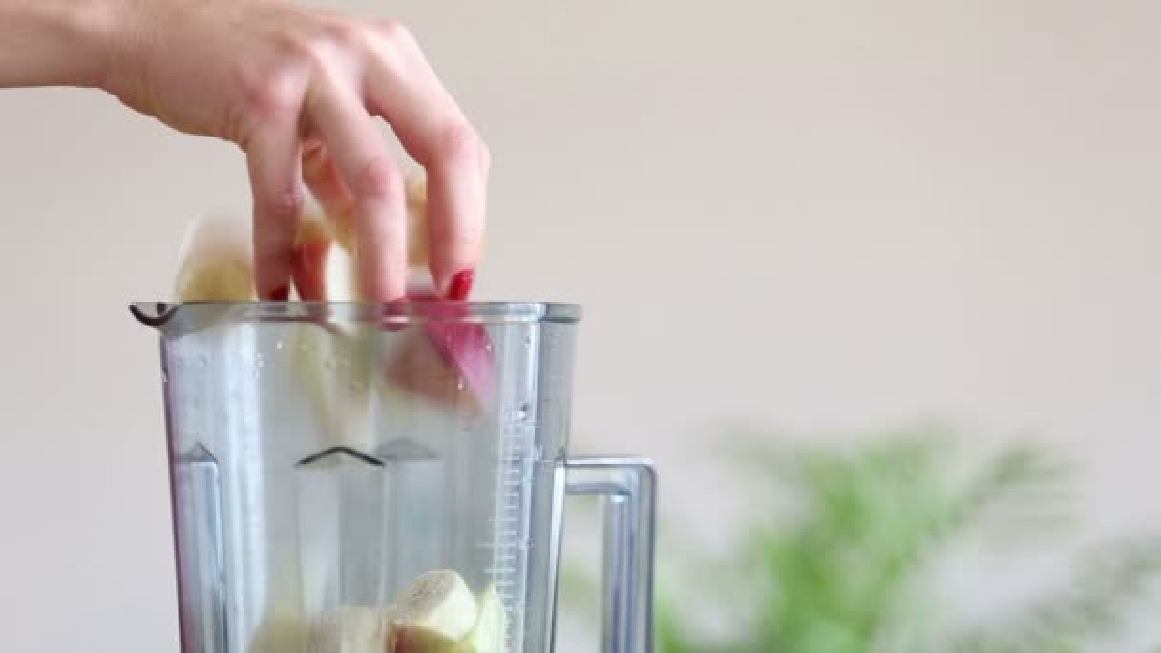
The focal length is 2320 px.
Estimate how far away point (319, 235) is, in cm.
84.3
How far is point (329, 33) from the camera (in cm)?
80.3
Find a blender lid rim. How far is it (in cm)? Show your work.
Location: (348, 312)
Endpoints: (130, 312), (581, 312)
Apparent size = 581 − 130 = 451 px
Actual size ≈ 15.5 cm
Depth = focal length × actual size / apparent size = 2320 × 15.5 / 451 = 79.7 cm
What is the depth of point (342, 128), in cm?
79.5
